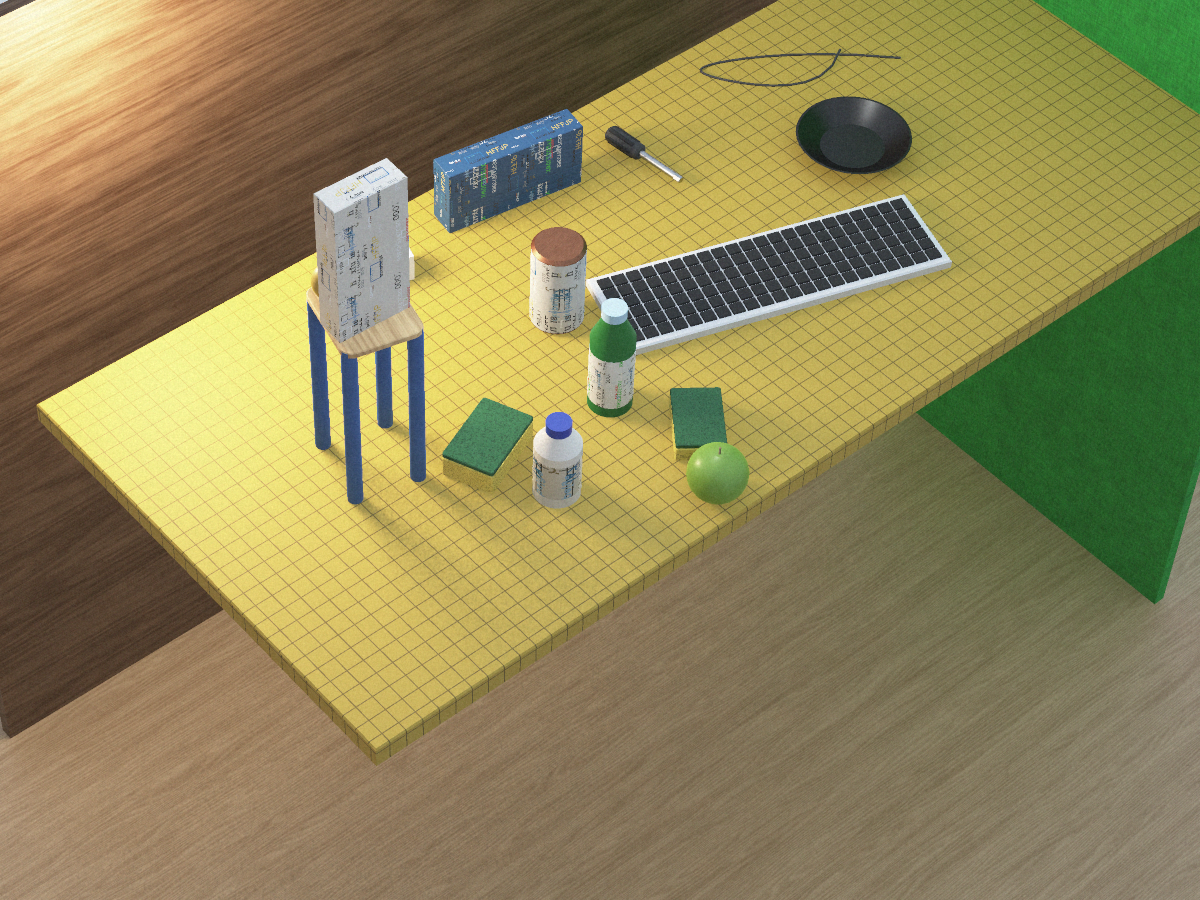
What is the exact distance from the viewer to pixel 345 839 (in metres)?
3.97

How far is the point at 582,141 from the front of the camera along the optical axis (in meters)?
3.53

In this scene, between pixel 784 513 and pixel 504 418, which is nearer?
pixel 504 418

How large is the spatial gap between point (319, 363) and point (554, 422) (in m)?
0.27

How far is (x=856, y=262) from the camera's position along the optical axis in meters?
3.48

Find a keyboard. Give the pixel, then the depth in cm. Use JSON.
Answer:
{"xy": [773, 272], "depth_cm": 346.7}

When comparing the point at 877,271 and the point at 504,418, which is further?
the point at 877,271

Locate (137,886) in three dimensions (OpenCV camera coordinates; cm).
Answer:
(-63.7, 60.2, 390.9)

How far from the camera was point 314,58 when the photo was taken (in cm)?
363.3

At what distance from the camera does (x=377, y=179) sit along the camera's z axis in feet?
9.63

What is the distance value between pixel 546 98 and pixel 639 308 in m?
0.70

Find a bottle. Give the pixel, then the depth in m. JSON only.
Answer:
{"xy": [557, 462], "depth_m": 3.160}

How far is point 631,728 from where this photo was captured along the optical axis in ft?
13.51

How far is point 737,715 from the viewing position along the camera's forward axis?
4.14m

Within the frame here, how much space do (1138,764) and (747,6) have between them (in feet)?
4.12

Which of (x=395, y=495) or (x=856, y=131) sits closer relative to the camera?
(x=395, y=495)

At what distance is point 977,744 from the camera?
13.520 feet

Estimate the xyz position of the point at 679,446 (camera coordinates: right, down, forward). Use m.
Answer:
(0.091, -0.004, 3.253)

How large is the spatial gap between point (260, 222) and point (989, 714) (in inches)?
50.99
